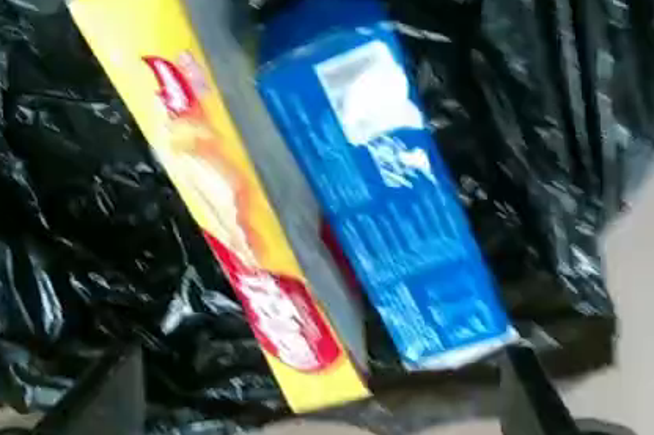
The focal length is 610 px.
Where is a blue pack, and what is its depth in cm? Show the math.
Pixel: (335, 90)
Edges: (321, 204), (440, 157)
Span in the image = √((440 − 321)² + (204 − 157)²) = 128 px
Real span ≈ 5.1 cm
Depth = focal length × real span / span in the image = 610 × 5.1 / 128 = 24.3 cm
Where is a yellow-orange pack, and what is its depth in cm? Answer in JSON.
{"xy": [161, 19], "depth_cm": 18.0}
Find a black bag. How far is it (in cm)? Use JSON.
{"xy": [43, 244], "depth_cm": 31.5}
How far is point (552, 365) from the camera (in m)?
0.298
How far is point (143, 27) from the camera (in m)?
0.181
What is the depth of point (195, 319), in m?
0.351
